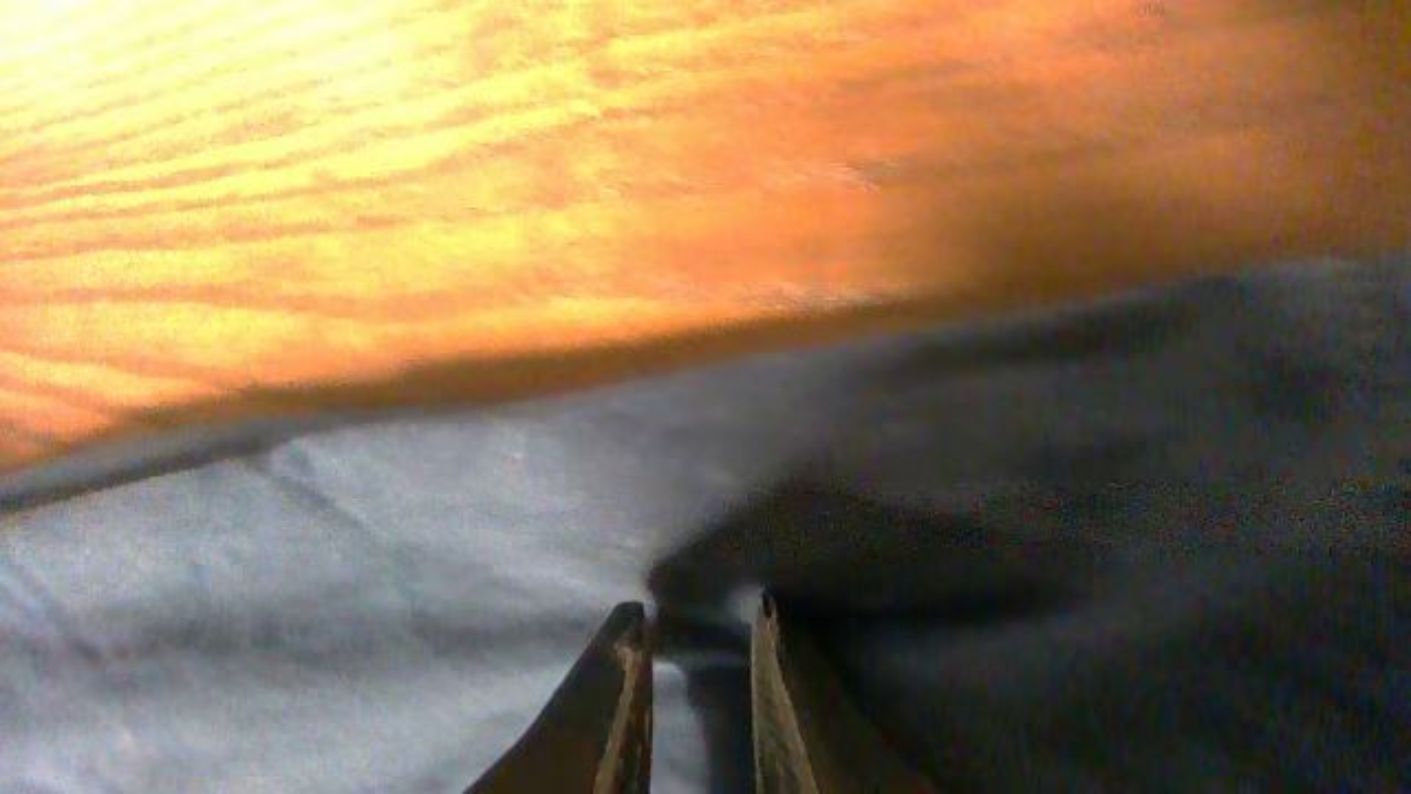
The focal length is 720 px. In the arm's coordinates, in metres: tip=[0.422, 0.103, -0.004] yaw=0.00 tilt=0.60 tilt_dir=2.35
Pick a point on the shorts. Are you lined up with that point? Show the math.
Shorts: pixel (991, 508)
Going straight down, the gripper lands at: (719, 639)
Offset right in the picture ≈ 0.035 m
Offset up in the picture ≈ 0.021 m
Picture right, in the arm's axes = (cos(yaw), sin(yaw)) = (cos(0.00), sin(0.00)) = (1.000, 0.000)
Picture up, in the arm's axes = (-sin(yaw), cos(yaw)) = (0.000, 1.000)
Move = offset right × picture right + offset up × picture up = 0.035 × (1.000, 0.000) + 0.021 × (0.000, 1.000) = (0.035, 0.021) m
Goal = tip + move = (0.422, 0.103) + (0.035, 0.021) = (0.457, 0.124) m
Distance to move = √(0.035² + 0.021²) = 0.041 m
Lined up (within 0.02 m)? 0.041 ≥ 0.02, so no
